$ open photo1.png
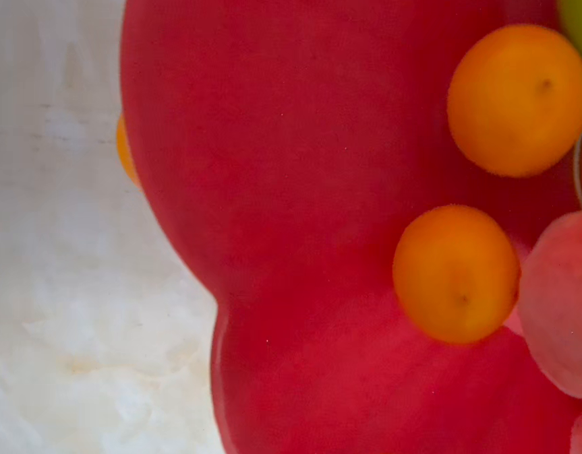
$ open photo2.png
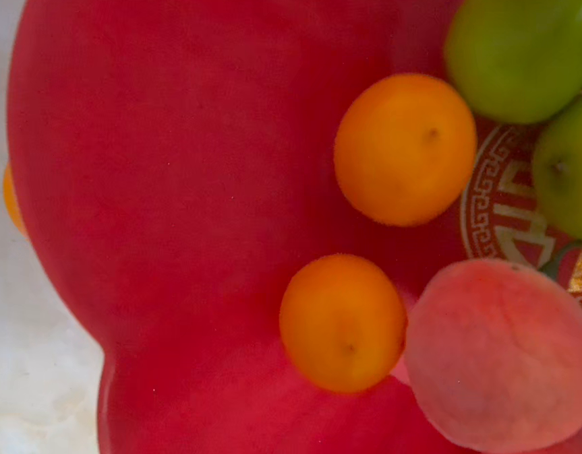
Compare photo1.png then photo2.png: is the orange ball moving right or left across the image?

left

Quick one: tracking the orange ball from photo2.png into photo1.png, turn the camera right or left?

right

